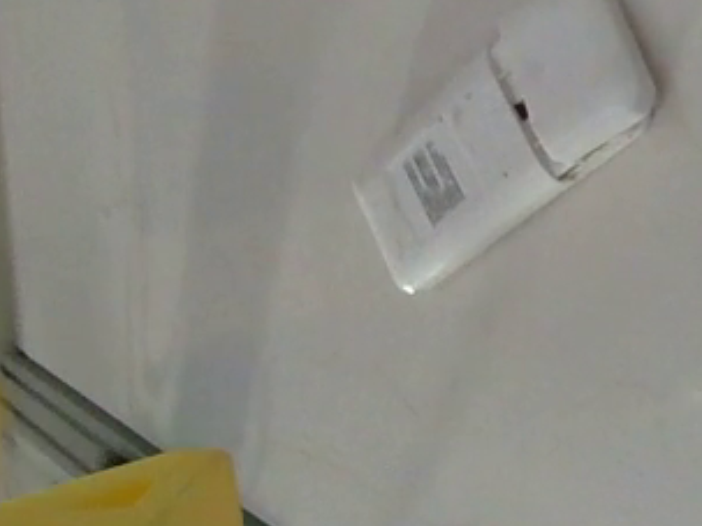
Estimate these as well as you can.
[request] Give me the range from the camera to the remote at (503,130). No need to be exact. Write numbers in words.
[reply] Twenty-nine centimetres
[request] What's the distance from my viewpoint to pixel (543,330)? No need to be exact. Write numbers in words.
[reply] Thirty-one centimetres
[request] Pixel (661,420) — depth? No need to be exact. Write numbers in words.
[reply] Twenty-eight centimetres
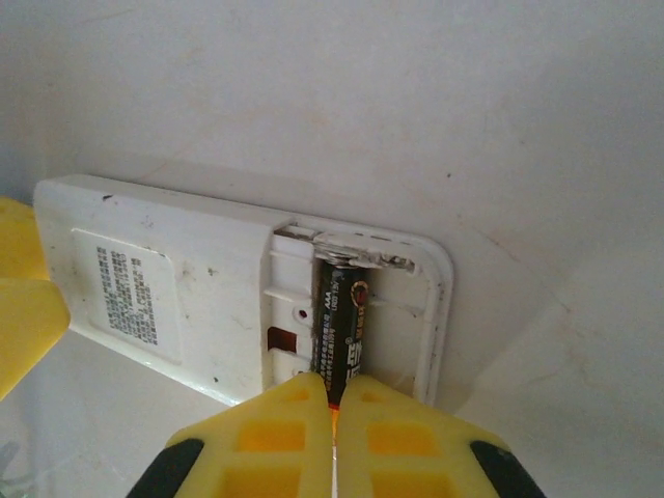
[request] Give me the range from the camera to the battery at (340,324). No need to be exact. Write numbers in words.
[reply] Eight centimetres
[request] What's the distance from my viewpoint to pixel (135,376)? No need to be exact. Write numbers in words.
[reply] Fifteen centimetres
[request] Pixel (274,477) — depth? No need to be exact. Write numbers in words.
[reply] Six centimetres
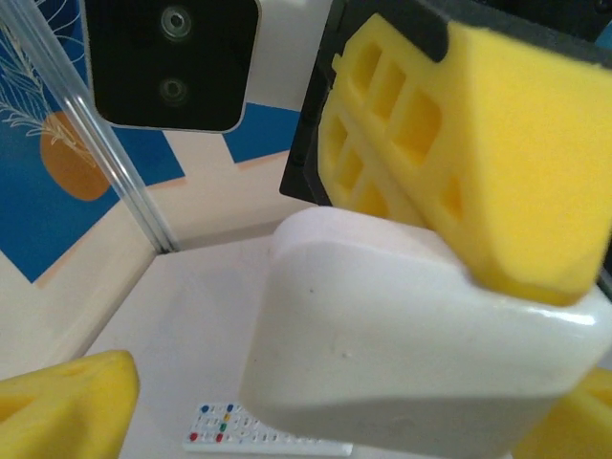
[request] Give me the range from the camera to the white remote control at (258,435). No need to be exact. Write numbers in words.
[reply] Thirty-seven centimetres
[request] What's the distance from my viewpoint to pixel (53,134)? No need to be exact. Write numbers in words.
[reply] Sixty-four centimetres
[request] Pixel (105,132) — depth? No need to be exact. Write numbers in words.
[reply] Seventy-one centimetres
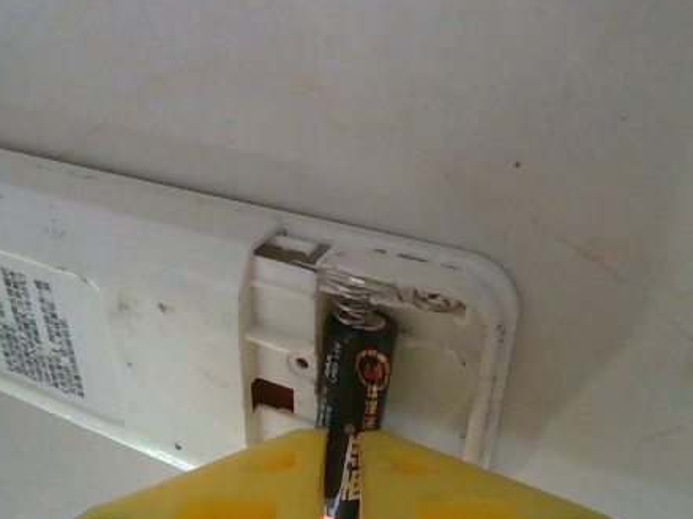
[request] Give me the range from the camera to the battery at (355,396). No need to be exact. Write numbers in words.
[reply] Nine centimetres
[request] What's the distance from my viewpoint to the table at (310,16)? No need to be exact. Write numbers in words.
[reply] Eight centimetres
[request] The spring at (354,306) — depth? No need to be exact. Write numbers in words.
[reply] Eight centimetres
